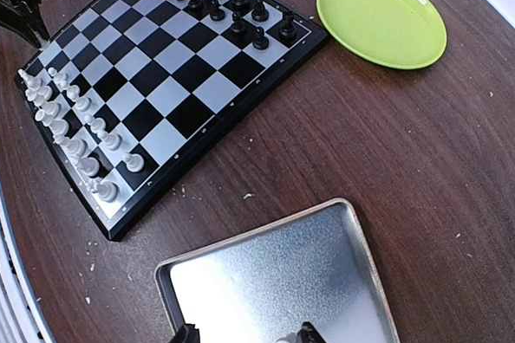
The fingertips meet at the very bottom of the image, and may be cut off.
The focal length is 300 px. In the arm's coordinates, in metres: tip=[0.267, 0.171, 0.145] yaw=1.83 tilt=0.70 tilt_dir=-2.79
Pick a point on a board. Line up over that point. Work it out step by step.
Board: pixel (171, 79)
Where the gripper would land: (260, 294)
Gap right in the image ≈ -0.077 m
Gap up in the image ≈ 0.190 m
Image right, in the arm's axes = (cos(yaw), sin(yaw)) = (cos(1.83), sin(1.83)) = (-0.256, 0.967)
Image up, in the arm's axes = (-sin(yaw), cos(yaw)) = (-0.967, -0.256)
Move = gap right · image right + gap up · image up = -0.077 · (-0.256, 0.967) + 0.190 · (-0.967, -0.256) = (-0.164, -0.123) m
New position = tip + move = (0.267, 0.171) + (-0.164, -0.123) = (0.103, 0.048) m
Length of the move = √((-0.164)² + (-0.123)²) = 0.205 m
Lined up before moving (within 0.02 m)? 0.205 ≥ 0.02, so no
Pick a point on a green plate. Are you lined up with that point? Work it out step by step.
Green plate: pixel (379, 16)
Where the gripper would land: (260, 294)
Gap right in the image ≈ 0.144 m
Gap up in the image ≈ 0.272 m
Image right, in the arm's axes = (cos(yaw), sin(yaw)) = (cos(1.83), sin(1.83)) = (-0.256, 0.967)
Image up, in the arm's axes = (-sin(yaw), cos(yaw)) = (-0.967, -0.256)
Move = gap right · image right + gap up · image up = 0.144 · (-0.256, 0.967) + 0.272 · (-0.967, -0.256) = (-0.300, 0.070) m
New position = tip + move = (0.267, 0.171) + (-0.300, 0.070) = (-0.033, 0.241) m
Length of the move = √((-0.300)² + 0.070²) = 0.308 m
Lined up (within 0.02 m)? 0.308 ≥ 0.02, so no
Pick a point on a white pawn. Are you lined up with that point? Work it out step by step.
White pawn: pixel (111, 139)
Where the gripper would land: (260, 294)
Gap right in the image ≈ -0.128 m
Gap up in the image ≈ 0.130 m
Image right, in the arm's axes = (cos(yaw), sin(yaw)) = (cos(1.83), sin(1.83)) = (-0.256, 0.967)
Image up, in the arm's axes = (-sin(yaw), cos(yaw)) = (-0.967, -0.256)
Move = gap right · image right + gap up · image up = -0.128 · (-0.256, 0.967) + 0.130 · (-0.967, -0.256) = (-0.093, -0.157) m
New position = tip + move = (0.267, 0.171) + (-0.093, -0.157) = (0.174, 0.014) m
Length of the move = √((-0.093)² + (-0.157)²) = 0.182 m
Lined up (within 0.02 m)? 0.182 ≥ 0.02, so no
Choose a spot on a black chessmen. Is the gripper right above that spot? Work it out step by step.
Black chessmen: pixel (259, 14)
Where the gripper would land: (260, 294)
Gap right in the image ≈ 0.009 m
Gap up in the image ≈ 0.257 m
Image right, in the arm's axes = (cos(yaw), sin(yaw)) = (cos(1.83), sin(1.83)) = (-0.256, 0.967)
Image up, in the arm's axes = (-sin(yaw), cos(yaw)) = (-0.967, -0.256)
Move = gap right · image right + gap up · image up = 0.009 · (-0.256, 0.967) + 0.257 · (-0.967, -0.256) = (-0.251, -0.057) m
New position = tip + move = (0.267, 0.171) + (-0.251, -0.057) = (0.016, 0.114) m
Length of the move = √((-0.251)² + (-0.057)²) = 0.257 m
Lined up (within 0.02 m)? 0.257 ≥ 0.02, so no
